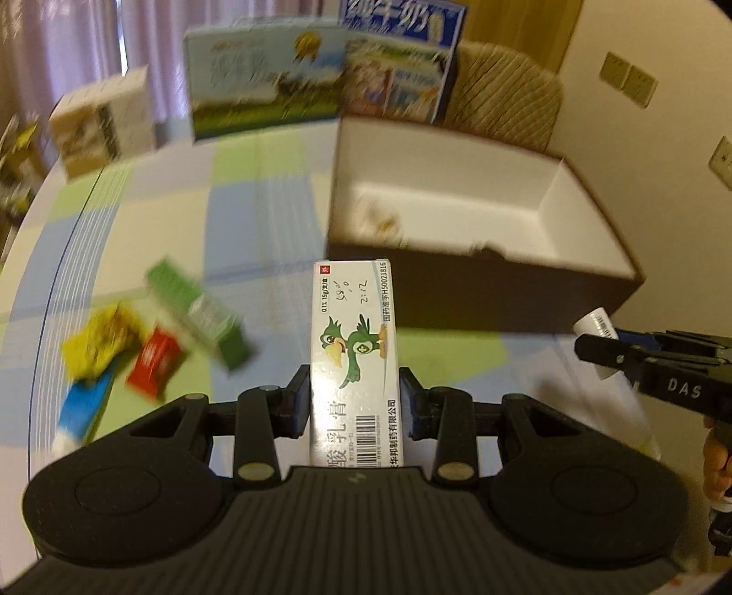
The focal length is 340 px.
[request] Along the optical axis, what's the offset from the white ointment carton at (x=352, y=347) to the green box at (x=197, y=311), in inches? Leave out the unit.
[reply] 5
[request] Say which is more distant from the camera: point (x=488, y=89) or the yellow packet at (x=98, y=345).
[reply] point (x=488, y=89)
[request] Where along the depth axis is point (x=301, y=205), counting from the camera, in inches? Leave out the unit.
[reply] 17
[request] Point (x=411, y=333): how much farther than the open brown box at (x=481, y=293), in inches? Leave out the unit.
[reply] 2
